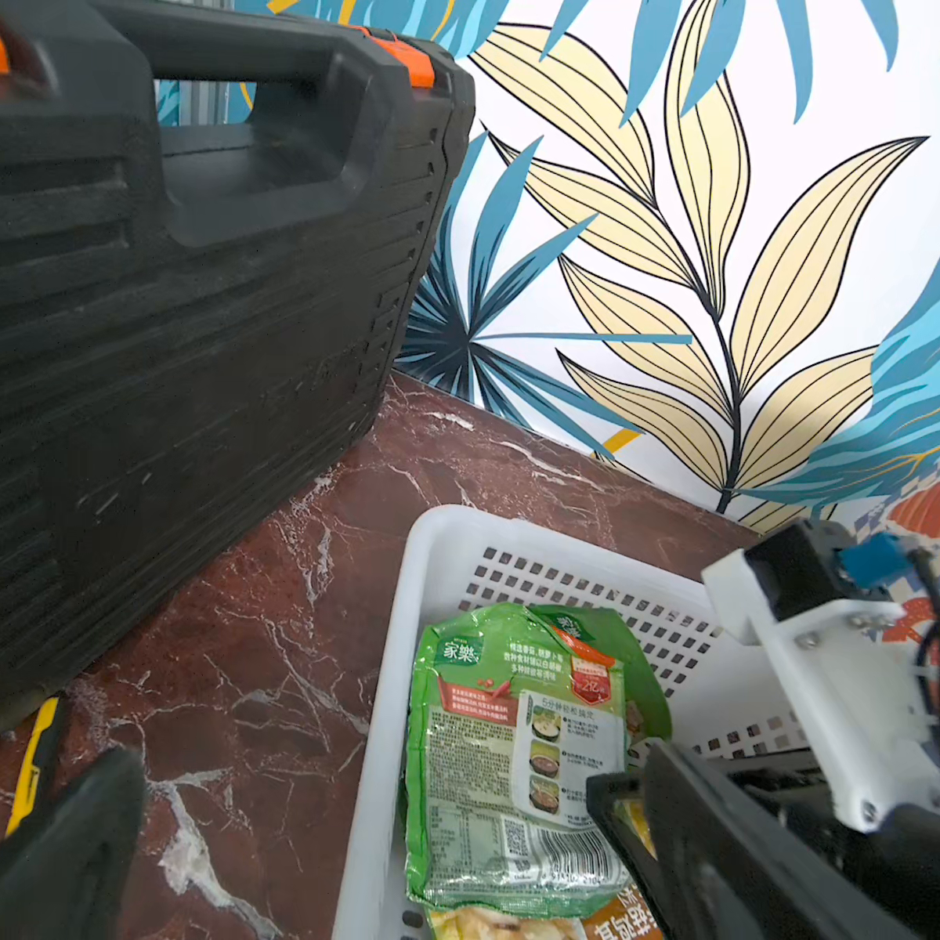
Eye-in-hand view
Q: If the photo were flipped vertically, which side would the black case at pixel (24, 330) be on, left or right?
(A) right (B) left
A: (B)
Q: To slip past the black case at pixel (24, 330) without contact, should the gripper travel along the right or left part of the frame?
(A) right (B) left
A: (A)
